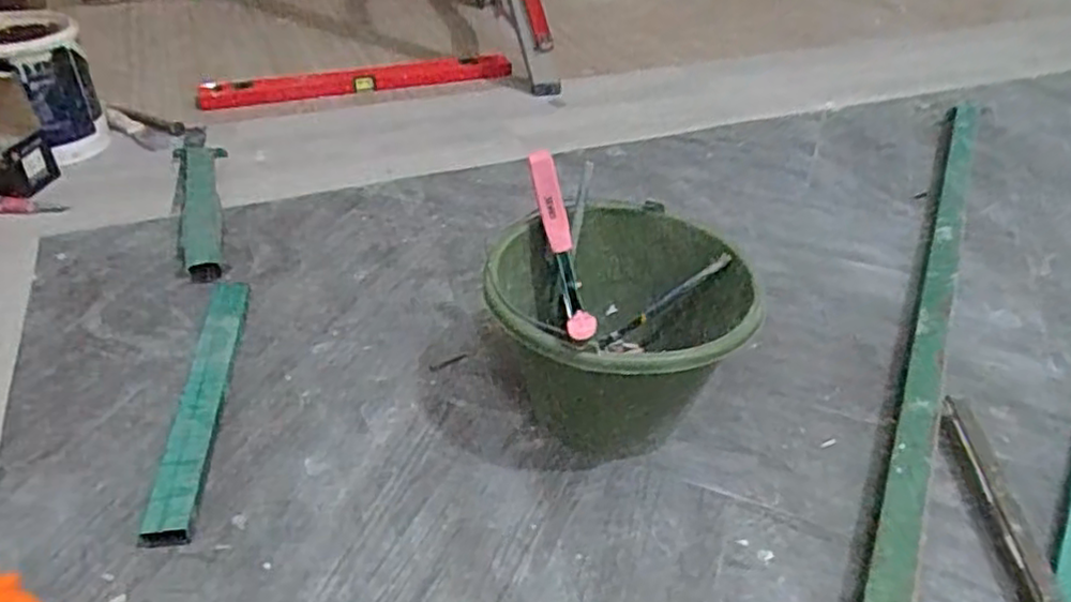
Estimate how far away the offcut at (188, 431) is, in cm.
77.7
